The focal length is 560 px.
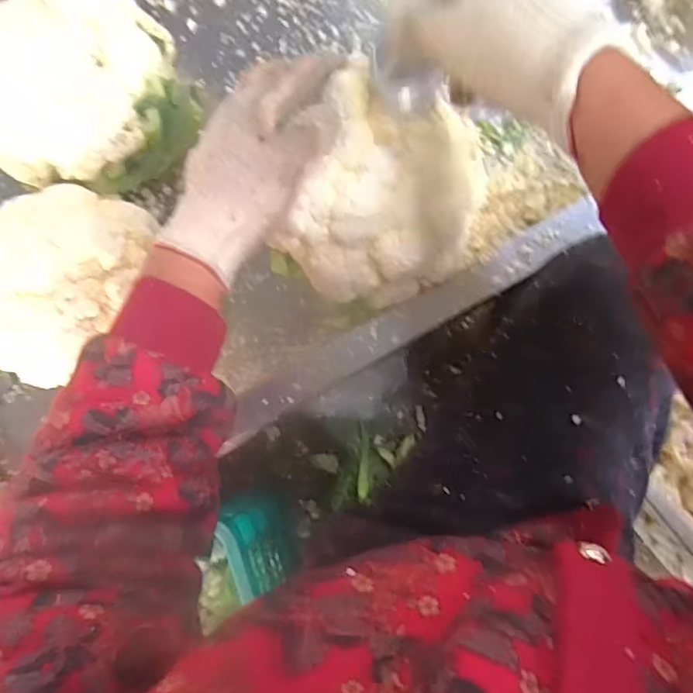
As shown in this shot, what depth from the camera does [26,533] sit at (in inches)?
11.22

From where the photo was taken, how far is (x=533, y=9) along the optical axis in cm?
27.1

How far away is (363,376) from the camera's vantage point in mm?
758

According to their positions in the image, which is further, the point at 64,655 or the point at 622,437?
the point at 622,437

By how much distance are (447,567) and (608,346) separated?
196 millimetres

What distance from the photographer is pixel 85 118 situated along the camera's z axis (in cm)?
45.9

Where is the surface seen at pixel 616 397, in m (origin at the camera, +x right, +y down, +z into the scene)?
(0.183, 0.034, 0.378)

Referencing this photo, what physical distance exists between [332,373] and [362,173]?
0.538 ft

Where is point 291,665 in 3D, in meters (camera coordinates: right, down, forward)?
(-0.021, 0.123, 0.214)

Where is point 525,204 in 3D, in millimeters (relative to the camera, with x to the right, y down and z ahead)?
(162, -129, 506)

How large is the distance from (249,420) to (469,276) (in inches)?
8.44

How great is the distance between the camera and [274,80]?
36.8cm

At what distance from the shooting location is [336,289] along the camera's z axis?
41.4cm

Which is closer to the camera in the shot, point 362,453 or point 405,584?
point 405,584

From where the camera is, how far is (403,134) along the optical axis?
0.374 metres

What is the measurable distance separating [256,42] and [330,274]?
325mm

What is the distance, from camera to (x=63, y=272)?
42.2 centimetres

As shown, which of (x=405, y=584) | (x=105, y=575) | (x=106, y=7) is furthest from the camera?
(x=106, y=7)

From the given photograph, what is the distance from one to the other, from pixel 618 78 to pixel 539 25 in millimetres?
47

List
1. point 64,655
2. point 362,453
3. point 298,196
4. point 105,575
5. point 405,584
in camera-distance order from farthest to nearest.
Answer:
point 362,453 → point 298,196 → point 105,575 → point 405,584 → point 64,655

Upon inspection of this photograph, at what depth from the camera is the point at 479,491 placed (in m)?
0.393

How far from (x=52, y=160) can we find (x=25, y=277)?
0.115m

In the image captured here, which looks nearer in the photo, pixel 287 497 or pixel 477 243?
pixel 477 243
